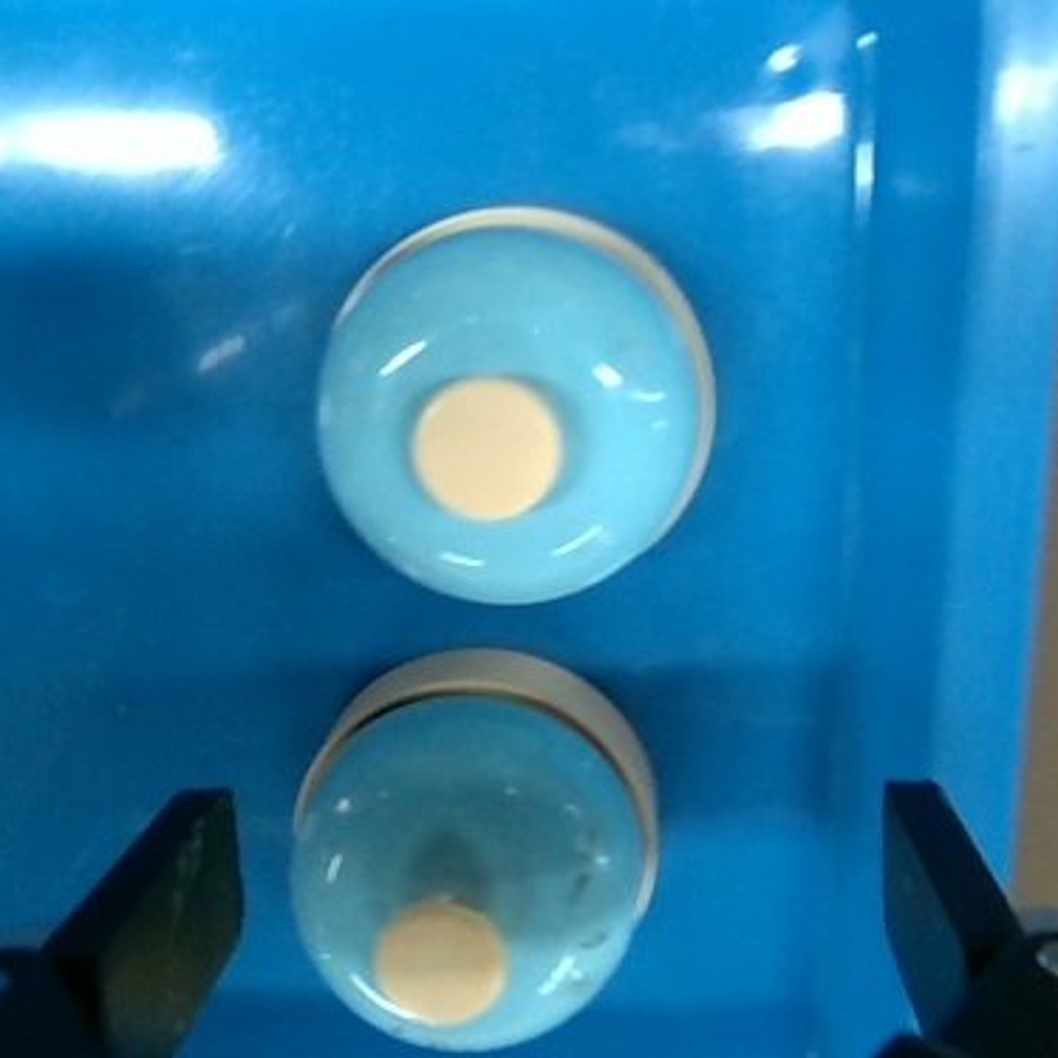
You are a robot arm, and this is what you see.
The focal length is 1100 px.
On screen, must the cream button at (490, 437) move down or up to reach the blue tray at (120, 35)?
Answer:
up
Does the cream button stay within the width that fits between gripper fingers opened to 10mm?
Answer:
no
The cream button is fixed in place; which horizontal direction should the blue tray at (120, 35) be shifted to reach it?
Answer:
right
